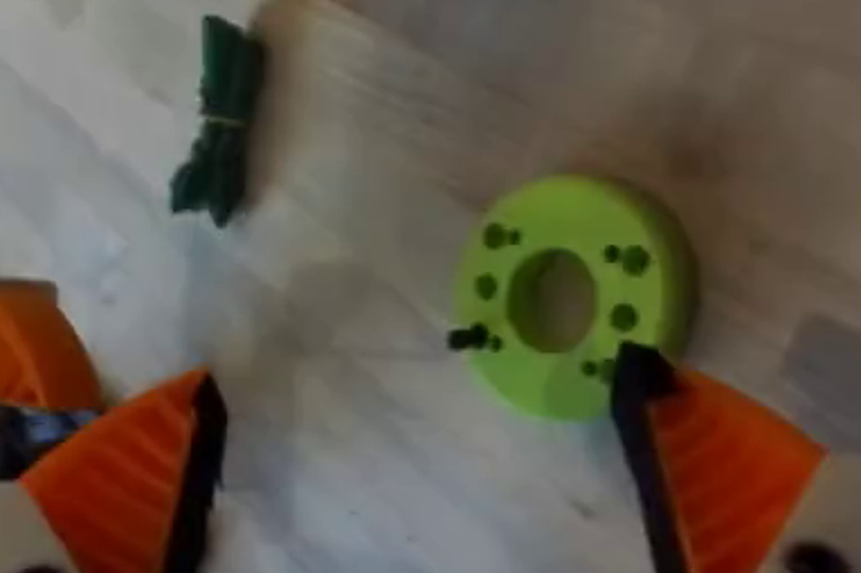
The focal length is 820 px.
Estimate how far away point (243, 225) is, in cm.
45.0
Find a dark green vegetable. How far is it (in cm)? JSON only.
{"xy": [216, 122], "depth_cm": 42.5}
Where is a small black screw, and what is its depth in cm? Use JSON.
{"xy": [470, 333], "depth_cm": 32.2}
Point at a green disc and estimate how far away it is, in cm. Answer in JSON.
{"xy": [572, 290], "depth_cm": 31.5}
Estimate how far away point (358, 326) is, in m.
0.40
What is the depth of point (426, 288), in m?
0.37
